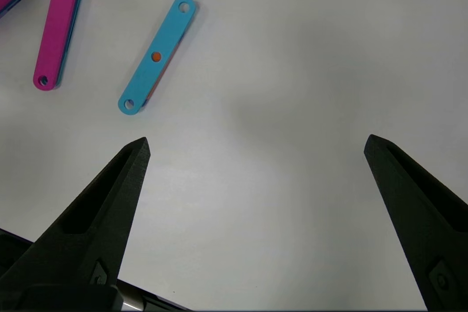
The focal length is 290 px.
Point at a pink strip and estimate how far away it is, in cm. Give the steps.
Pixel: (46, 55)
Edge pixels: (41, 38), (65, 44)
Size in pixels = sqrt((65 - 41)^2 + (44 - 38)^2) = 25 px
Real size: about 2.2 cm
Depth = focal length * real size / size in pixels = 290 * 2.2 / 25 = 25.5 cm
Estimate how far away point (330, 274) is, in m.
0.295
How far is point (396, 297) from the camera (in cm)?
29.7
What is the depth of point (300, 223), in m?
0.290
